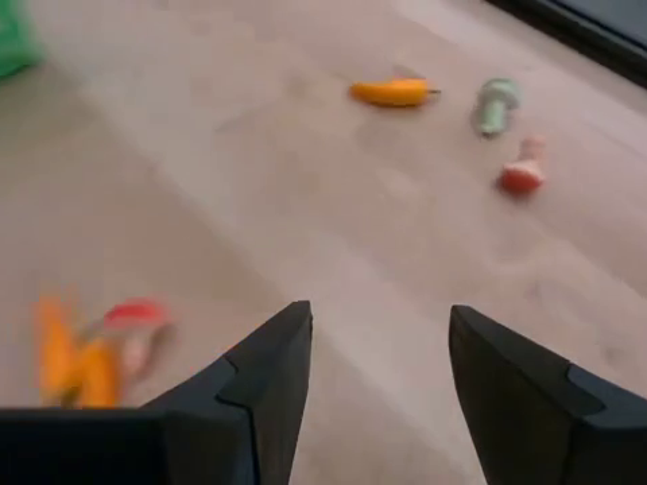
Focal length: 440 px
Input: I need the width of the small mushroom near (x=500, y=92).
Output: 2.3 centimetres.
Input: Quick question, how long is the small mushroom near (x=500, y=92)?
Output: 3.5 centimetres.
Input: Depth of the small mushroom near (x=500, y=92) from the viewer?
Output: 28.5 centimetres.
